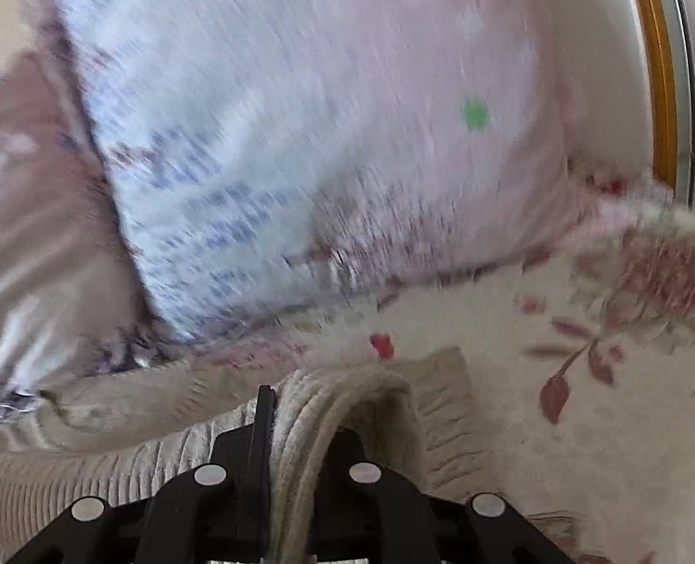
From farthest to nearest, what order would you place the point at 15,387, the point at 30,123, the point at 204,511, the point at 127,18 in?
the point at 15,387 → the point at 30,123 → the point at 127,18 → the point at 204,511

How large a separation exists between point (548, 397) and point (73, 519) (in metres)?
0.240

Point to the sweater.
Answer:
(171, 457)

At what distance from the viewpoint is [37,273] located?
0.925ft

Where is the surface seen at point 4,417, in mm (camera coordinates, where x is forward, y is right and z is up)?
(315, -394, -159)

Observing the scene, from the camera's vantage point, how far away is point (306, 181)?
0.276m

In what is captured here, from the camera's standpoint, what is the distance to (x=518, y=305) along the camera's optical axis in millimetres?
287

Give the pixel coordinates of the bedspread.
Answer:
(643, 361)

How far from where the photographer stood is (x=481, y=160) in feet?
0.889

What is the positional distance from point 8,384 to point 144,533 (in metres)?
0.403

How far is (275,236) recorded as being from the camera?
0.968 ft

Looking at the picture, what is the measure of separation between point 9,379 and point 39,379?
0.159ft

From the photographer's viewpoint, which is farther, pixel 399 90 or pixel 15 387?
pixel 15 387

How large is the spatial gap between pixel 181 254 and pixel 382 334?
0.173 meters

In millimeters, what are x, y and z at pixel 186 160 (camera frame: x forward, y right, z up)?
(273, -119, 94)

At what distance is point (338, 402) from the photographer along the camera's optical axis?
105mm

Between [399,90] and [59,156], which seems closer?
[399,90]

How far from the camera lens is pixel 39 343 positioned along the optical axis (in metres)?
0.285

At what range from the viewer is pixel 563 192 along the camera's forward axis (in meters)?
0.323
